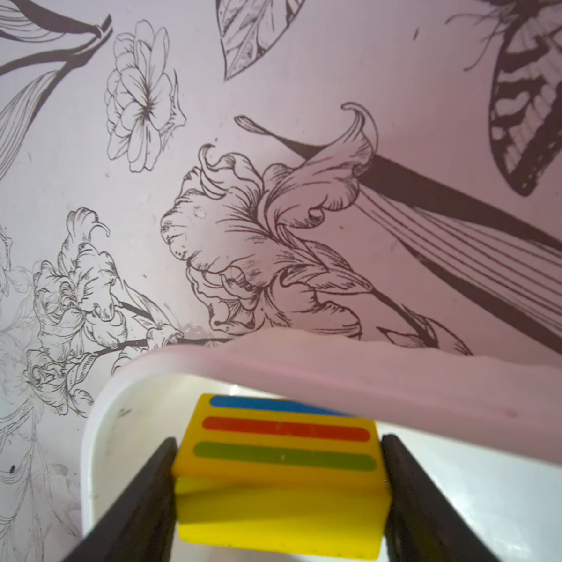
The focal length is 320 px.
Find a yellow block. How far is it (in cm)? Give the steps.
Location: (275, 515)
Edge pixels: (174, 465), (389, 487)
Size in the image = √((389 - 174)² + (487 - 465)²) = 216 px
Physical size ≈ 5.4 cm
Depth = focal length · physical size / size in the image = 320 · 5.4 / 216 = 8.0 cm
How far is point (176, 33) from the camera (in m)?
0.147
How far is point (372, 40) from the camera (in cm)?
11.2
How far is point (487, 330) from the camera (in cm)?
10.5
